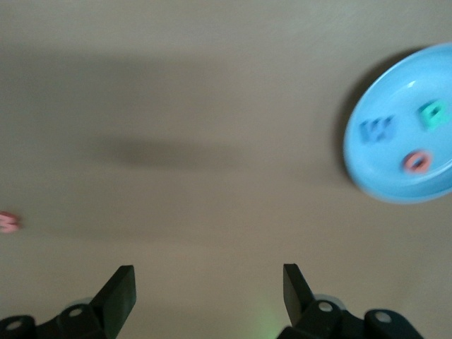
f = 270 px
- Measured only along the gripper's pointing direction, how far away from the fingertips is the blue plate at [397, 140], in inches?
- ~8.0 in.
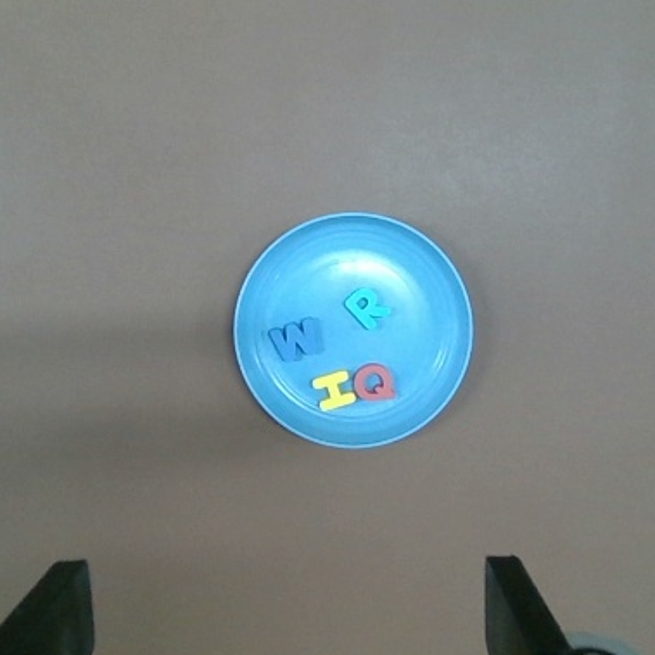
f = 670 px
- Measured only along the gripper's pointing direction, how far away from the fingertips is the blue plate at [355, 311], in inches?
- ~16.2 in.
